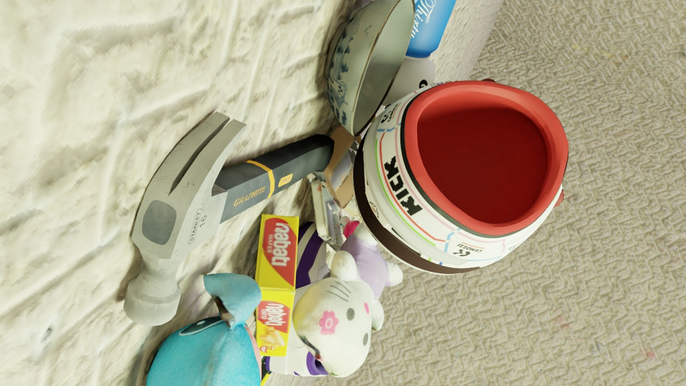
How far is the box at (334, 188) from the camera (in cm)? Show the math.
Endpoints: (341, 126), (327, 243)
Real span ≈ 17.0 cm
Span in the image = √((341 - 327)² + (243 - 126)²) = 118 px
Focal length ≈ 490 px
Distance = focal length · real span / span in the image = 490 · 17.0 / 118 = 70.6 cm
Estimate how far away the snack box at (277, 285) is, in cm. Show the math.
Endpoints: (278, 215), (270, 355)
Real span ≈ 16.6 cm
Span in the image = √((278 - 270)² + (355 - 215)²) = 140 px
Distance = focal length · real span / span in the image = 490 · 16.6 / 140 = 58.1 cm
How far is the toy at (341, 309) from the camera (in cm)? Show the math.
Endpoints: (394, 263), (317, 361)
Real span ≈ 16.9 cm
Span in the image = √((394 - 317)² + (361 - 263)²) = 125 px
Distance = focal length · real span / span in the image = 490 · 16.9 / 125 = 66.2 cm
